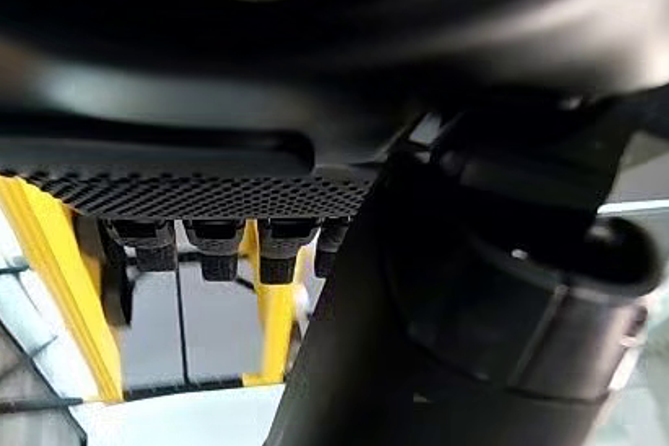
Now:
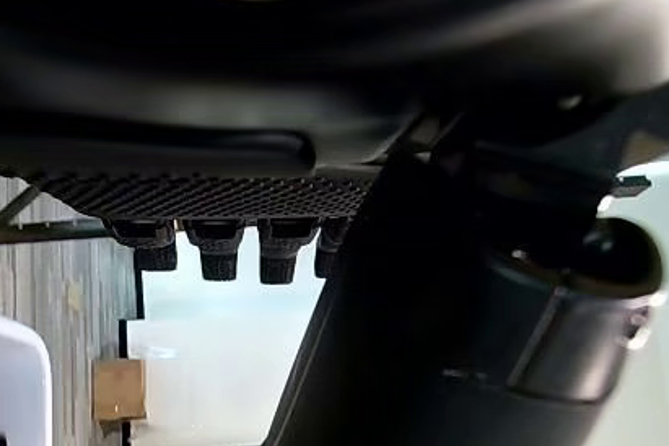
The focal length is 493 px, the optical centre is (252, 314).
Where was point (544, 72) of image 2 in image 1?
on the gripper
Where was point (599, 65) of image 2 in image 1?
on the gripper
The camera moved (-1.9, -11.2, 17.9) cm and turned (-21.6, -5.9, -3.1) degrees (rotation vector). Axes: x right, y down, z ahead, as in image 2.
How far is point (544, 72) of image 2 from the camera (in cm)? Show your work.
Same point in image 1: it moves with the camera, so can't triangulate
Estimated depth ≈ 4.9 cm
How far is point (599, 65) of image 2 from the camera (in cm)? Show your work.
Same point in image 1: it moves with the camera, so can't triangulate
Estimated depth ≈ 4.8 cm
